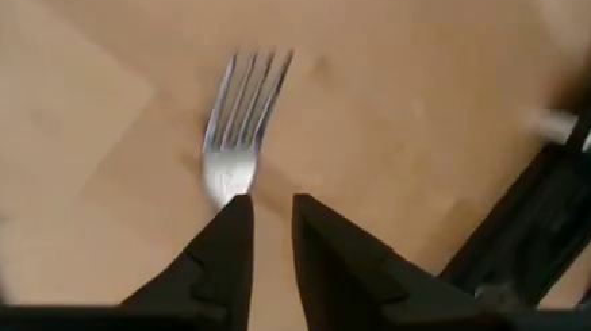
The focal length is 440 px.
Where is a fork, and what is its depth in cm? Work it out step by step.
Location: (240, 130)
Edges: (214, 202), (261, 51)
Apparent size = √((261 - 214)² + (202 - 51)²) = 158 px
Actual size ≈ 6.6 cm
Distance = focal length × actual size / apparent size = 440 × 6.6 / 158 = 18.4 cm
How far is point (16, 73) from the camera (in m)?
0.14
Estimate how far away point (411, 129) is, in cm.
22.3
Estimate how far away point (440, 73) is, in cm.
21.7
